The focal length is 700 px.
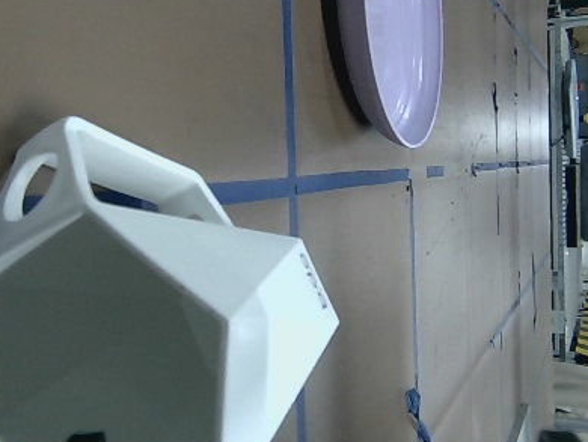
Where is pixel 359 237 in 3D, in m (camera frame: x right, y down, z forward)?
(0.043, 0.011, 0.462)

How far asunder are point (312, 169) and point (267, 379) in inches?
9.19

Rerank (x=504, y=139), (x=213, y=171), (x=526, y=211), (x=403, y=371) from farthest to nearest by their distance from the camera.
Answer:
(x=526, y=211) > (x=504, y=139) > (x=403, y=371) > (x=213, y=171)

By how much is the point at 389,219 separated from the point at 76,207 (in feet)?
1.274

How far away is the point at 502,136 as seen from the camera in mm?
1064

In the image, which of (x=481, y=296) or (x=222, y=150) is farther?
(x=481, y=296)

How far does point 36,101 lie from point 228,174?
11.4 centimetres

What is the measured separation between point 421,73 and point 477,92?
351 mm

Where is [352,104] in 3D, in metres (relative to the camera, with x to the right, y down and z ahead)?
(0.037, -0.075, 0.446)

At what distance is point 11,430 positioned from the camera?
17.2cm

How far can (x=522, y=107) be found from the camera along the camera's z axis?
1323 millimetres

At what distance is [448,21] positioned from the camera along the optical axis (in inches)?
28.16

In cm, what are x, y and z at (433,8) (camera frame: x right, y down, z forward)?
(11.2, -17.1, 55.7)

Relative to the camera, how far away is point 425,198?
0.624 meters

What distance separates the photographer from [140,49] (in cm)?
24.4

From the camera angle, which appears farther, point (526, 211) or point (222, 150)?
point (526, 211)

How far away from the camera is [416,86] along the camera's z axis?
1.781 feet

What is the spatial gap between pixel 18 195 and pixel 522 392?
123.3 cm

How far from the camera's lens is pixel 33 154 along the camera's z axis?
0.596ft

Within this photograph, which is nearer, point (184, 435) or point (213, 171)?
point (184, 435)

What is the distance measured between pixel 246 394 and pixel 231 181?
0.160 m

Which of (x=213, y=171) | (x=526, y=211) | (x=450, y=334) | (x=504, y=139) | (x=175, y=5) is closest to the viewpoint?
(x=175, y=5)

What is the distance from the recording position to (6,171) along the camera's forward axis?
0.618 ft
